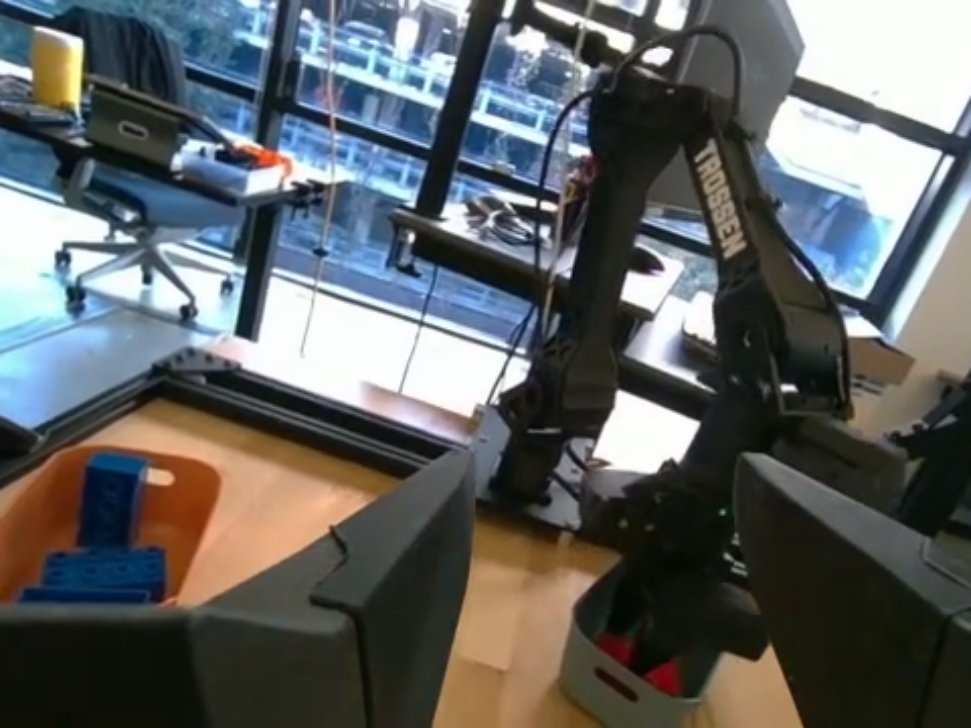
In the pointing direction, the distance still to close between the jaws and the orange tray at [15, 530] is 0.233 m.
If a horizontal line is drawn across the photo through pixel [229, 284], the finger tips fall below it.
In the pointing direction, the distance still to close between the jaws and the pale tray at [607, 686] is 0.238 m.
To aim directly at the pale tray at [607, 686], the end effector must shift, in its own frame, down.
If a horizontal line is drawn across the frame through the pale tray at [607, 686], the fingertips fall above it.
